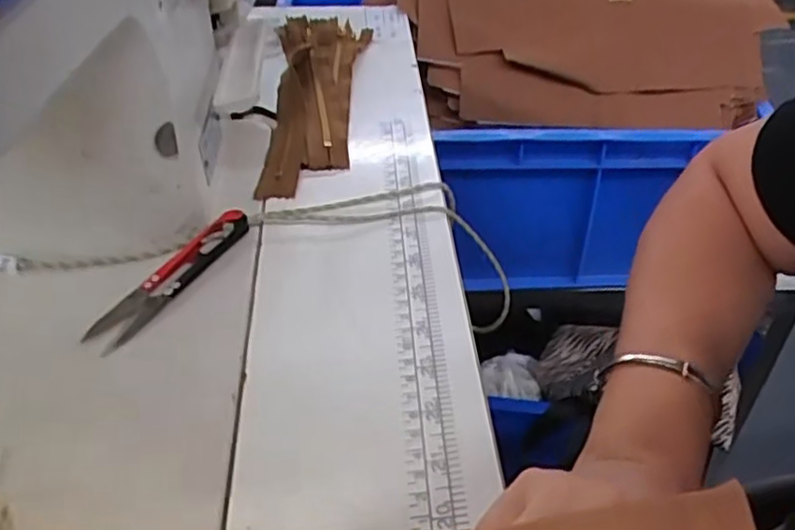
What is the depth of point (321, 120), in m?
0.515
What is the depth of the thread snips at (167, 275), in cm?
36.3
